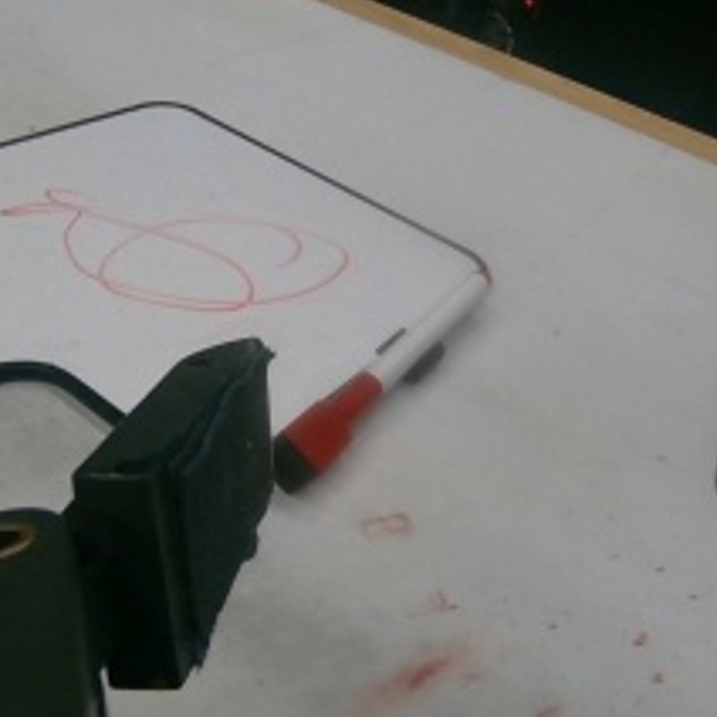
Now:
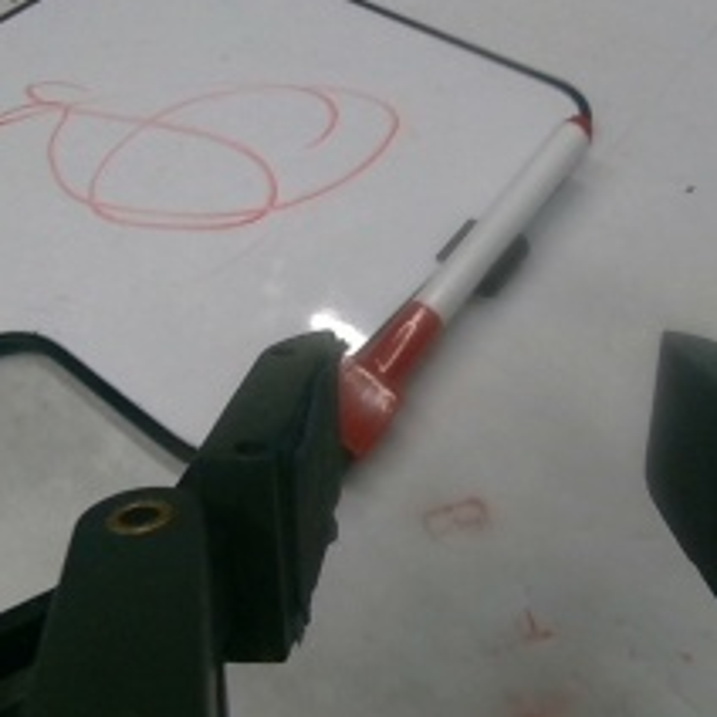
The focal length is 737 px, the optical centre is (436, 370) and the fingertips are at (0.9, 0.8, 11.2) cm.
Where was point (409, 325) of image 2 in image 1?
[362, 384]
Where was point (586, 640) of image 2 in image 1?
[482, 612]
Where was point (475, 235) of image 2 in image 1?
[406, 338]
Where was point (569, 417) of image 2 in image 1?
[472, 467]
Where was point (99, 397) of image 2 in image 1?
[102, 418]
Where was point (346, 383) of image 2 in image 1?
[312, 414]
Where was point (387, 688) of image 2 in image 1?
[332, 636]
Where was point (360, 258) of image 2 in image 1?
[318, 346]
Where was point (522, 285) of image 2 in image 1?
[438, 378]
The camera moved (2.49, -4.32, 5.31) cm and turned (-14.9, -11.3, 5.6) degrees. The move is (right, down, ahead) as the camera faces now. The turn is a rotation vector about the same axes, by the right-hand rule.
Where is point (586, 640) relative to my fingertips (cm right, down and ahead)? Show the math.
Match in image 1: (482, 612)
Lens distortion: small
With the camera's turn undone = (482, 612) rotated by (14.9, 11.3, -5.6) degrees = (640, 404)
Parallax in y = 404 − 640 = -236 px
Pixels from centre = 404 − 370 = 34 px
Depth = (focal length × move down − pixels from centre × move ahead) / parallax = (737 × (-4.32) − 34 × 5.31) / (-236) = (-3183.84 − 180.54) / (-236) = -3364.38 / (-236) = 14.3 cm
Right of the camera = (x − centre x) × depth / focal length = (586 − 436) × 14.3 / 737 = 2.9 cm
Down from the camera = (y − centre y) × depth / focal length = (640 − 370) × 14.3 / 737 = 5.2 cm
Offset = (right, down, depth) − fingertips = (2.9, 5.2, 14.3) − (0.9, 0.8, 11.2) = (2.0, 4.4, 3.1) cm
Is that point where the fingertips would close? no
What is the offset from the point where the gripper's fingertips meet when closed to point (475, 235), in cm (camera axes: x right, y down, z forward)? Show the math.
Match in image 1: (406, 338)
Lens distortion: small
With the camera's turn undone = (406, 338) rotated by (14.9, 11.3, -5.6) degrees = (542, 133)
Parallax in y = 133 − 235 = -102 px
Pixels from centre = 133 − 370 = -237 px
Depth = (focal length × move down − pixels from centre × move ahead) / parallax = (737 × (-4.32) − (-237) × 5.31) / (-102) = (-3183.84 − (-1258.47)) / (-102) = -1925.37 / (-102) = 18.9 cm
Right of the camera = (x − centre x) × depth / focal length = (475 − 436) × 18.9 / 737 = 1.0 cm
Down from the camera = (y − centre y) × depth / focal length = (235 − 370) × 18.9 / 737 = -3.5 cm
Offset = (right, down, depth) − fingertips = (1.0, -3.5, 18.9) − (0.9, 0.8, 11.2) = (0.1, -4.3, 7.7) cm
Is that point where the fingertips would close? no
